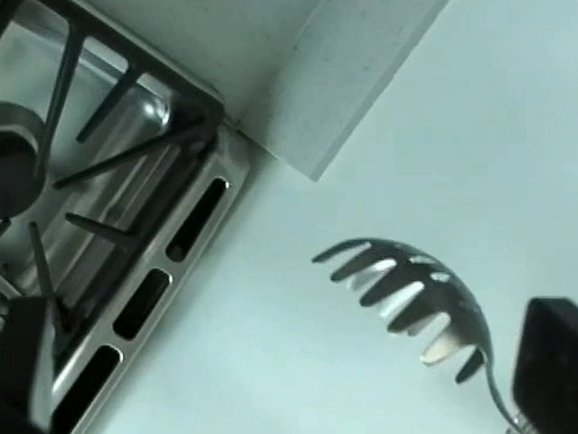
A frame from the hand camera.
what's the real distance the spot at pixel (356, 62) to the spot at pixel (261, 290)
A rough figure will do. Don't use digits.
twenty-three centimetres
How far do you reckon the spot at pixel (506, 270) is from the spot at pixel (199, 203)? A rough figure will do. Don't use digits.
twenty-seven centimetres
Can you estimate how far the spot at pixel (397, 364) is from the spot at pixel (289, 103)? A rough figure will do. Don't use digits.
twenty-seven centimetres
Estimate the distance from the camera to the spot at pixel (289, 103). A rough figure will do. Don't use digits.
eighty-four centimetres
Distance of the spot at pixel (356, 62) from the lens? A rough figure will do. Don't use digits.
eighty-three centimetres
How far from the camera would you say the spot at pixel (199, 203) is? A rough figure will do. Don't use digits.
eighty-one centimetres
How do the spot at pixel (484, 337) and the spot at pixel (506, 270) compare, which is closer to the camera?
the spot at pixel (484, 337)
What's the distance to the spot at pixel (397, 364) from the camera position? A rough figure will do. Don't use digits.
seventy-five centimetres
